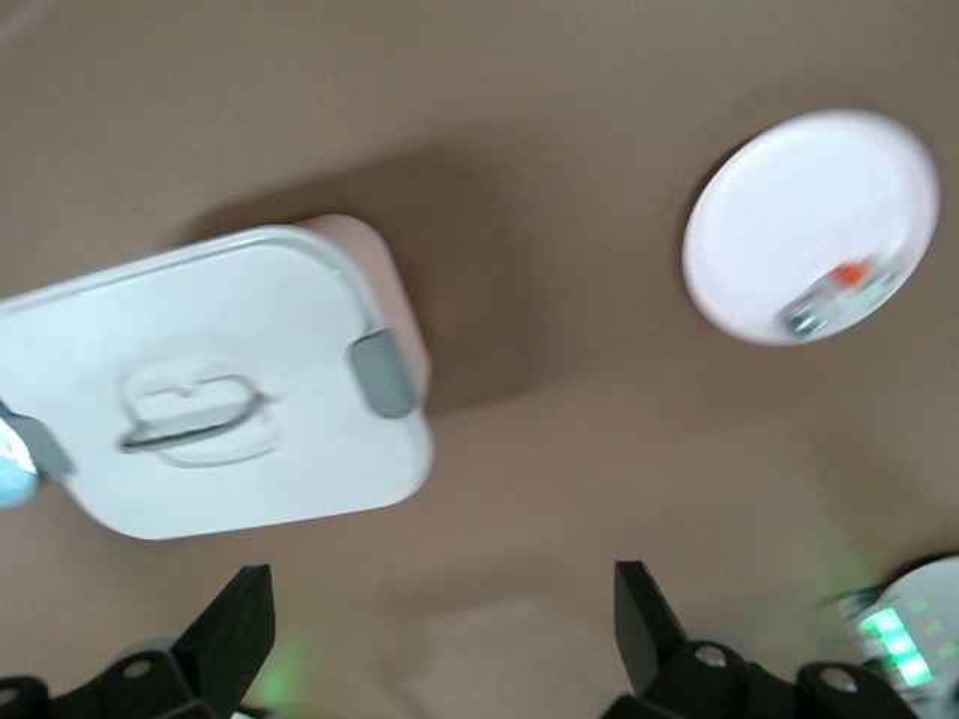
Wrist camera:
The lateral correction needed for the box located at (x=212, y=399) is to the left.
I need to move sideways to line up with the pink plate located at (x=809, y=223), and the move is twenty-eight centimetres right.
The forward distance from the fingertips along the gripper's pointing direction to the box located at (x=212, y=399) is twenty-eight centimetres.
